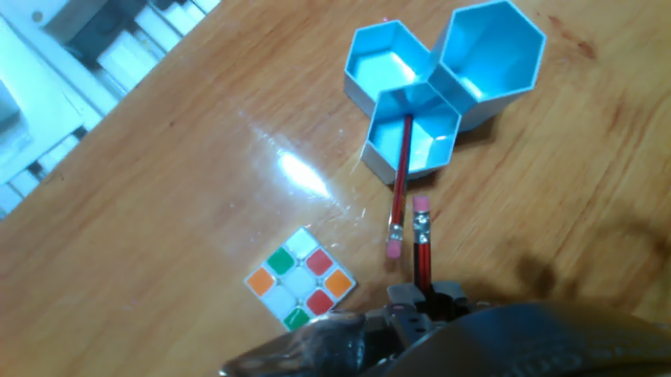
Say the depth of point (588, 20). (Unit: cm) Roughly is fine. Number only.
40
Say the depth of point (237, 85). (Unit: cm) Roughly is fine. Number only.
38
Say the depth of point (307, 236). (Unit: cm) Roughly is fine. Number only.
32
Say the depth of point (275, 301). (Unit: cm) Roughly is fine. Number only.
32
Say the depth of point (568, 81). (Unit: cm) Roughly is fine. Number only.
39
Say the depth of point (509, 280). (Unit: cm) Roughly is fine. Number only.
38
